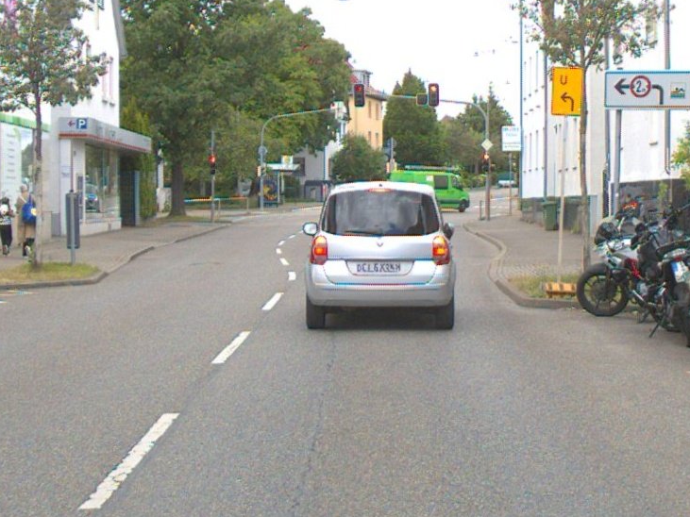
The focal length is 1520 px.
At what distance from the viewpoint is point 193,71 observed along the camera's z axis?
240ft

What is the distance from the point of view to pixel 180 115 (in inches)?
2914

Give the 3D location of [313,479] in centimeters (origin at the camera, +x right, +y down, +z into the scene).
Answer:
(-16, 111, 812)

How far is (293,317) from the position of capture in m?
18.4

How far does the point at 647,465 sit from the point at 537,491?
1.03 metres

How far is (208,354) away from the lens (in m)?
14.5

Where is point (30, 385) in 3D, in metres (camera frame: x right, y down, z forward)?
(-2.53, 0.97, 12.42)

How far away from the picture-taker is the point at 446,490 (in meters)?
7.91

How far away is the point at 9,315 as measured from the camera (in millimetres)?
19668

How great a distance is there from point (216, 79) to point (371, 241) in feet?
182

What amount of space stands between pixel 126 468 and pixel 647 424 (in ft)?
11.9

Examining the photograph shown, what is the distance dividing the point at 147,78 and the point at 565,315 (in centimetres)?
5660

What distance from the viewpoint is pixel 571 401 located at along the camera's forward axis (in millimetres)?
11230

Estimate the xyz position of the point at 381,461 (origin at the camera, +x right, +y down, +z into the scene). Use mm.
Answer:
(211, 1090, 8652)

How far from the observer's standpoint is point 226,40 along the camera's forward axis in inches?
2840

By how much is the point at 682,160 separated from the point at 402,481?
77.1 feet

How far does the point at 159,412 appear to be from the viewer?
1055cm
